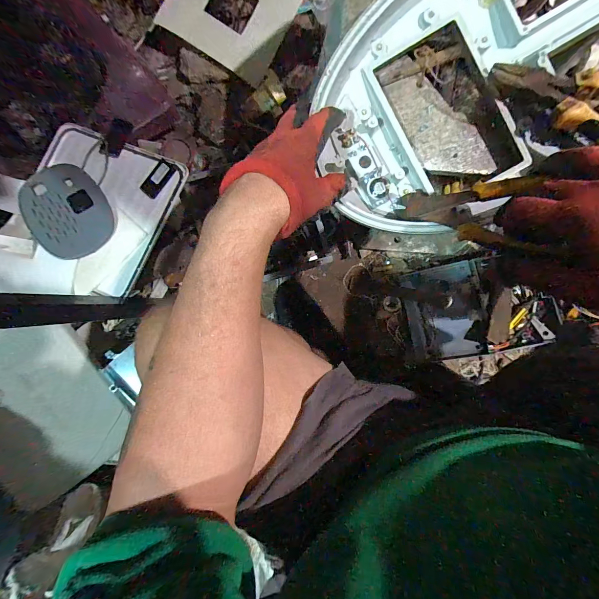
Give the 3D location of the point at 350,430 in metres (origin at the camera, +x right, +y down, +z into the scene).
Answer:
(0.054, 0.136, 0.315)

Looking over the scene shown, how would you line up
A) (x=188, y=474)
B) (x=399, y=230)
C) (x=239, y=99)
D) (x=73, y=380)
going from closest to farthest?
(x=188, y=474) → (x=399, y=230) → (x=73, y=380) → (x=239, y=99)

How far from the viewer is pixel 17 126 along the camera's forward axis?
2.398 ft

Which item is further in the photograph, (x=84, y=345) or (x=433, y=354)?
(x=433, y=354)

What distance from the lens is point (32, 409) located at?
556mm

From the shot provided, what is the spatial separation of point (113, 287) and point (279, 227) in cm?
49.0

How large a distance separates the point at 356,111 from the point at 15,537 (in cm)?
77.4

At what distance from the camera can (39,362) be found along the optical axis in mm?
573

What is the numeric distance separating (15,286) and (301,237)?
544mm

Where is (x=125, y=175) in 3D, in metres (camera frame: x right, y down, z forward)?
(-0.351, -0.250, 0.632)

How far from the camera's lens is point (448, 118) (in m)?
0.372

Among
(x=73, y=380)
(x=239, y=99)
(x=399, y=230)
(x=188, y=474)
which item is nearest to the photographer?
(x=188, y=474)

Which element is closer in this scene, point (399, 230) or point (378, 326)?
point (399, 230)

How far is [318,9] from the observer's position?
733mm

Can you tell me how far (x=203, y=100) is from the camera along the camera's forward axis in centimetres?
73.6

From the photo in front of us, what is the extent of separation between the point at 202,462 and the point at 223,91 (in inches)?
31.63

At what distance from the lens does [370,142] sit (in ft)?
1.168

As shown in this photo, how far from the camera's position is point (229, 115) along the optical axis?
736 millimetres

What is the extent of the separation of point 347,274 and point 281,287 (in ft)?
0.534

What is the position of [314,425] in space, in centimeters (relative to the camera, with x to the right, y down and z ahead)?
(1.5, 12.4, 29.9)

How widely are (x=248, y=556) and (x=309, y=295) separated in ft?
1.788

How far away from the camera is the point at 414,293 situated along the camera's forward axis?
0.714 metres
